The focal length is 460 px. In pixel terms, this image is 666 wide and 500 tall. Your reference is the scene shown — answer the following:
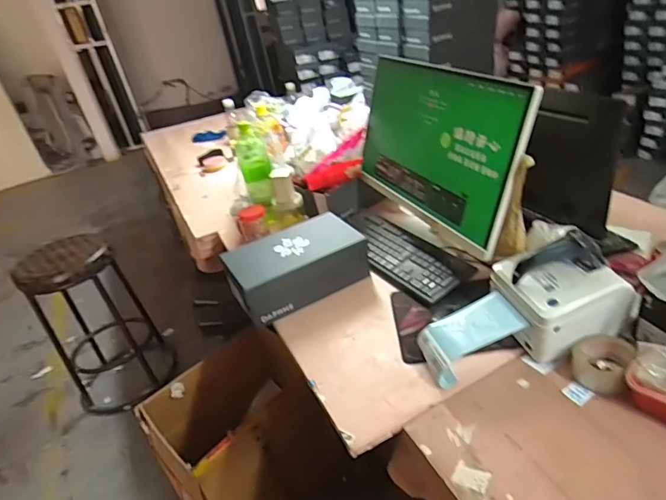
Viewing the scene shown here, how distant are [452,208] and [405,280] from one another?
0.636 ft

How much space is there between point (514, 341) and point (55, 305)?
209.5cm

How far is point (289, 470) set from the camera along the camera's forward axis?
1.383 m

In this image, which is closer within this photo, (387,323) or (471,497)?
(471,497)

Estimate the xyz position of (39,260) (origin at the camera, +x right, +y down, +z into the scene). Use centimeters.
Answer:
(-100.3, 3.6, 166.2)

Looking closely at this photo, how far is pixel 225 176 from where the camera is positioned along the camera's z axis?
5.983 feet

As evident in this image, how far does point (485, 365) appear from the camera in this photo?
2.579 ft

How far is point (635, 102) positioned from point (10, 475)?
320.3cm

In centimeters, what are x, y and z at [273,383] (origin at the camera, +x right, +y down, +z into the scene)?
(-19.7, 44.9, 156.3)

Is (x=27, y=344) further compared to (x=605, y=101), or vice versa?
(x=27, y=344)

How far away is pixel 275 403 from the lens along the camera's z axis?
1440mm

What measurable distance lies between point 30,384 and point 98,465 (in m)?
0.660

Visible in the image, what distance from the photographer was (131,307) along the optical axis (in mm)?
1946

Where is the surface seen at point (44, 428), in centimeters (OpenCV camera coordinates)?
(-106.4, 66.1, 179.4)

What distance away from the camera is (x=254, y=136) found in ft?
4.217

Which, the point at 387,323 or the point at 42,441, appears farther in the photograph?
the point at 42,441

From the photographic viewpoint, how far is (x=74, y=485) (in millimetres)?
1562

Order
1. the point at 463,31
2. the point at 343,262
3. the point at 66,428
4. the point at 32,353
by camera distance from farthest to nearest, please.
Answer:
the point at 32,353 → the point at 66,428 → the point at 463,31 → the point at 343,262

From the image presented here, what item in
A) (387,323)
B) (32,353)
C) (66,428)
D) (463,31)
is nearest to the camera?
(387,323)

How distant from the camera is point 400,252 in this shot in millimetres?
1091

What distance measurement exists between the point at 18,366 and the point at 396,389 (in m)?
2.020

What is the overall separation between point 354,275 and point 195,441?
87.4 cm

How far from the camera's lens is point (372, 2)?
5.341 ft
